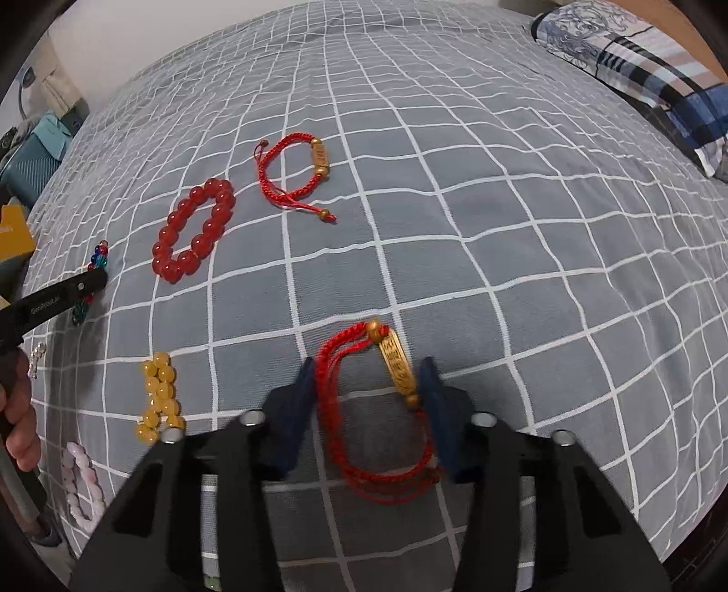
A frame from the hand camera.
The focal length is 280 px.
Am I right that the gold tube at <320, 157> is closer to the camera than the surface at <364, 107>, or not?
Yes.
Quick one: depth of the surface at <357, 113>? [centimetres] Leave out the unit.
20.4
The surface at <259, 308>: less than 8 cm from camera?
No.
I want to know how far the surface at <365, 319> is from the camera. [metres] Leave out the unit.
0.125
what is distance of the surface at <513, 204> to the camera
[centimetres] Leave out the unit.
15.0
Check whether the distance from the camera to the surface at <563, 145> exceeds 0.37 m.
No.
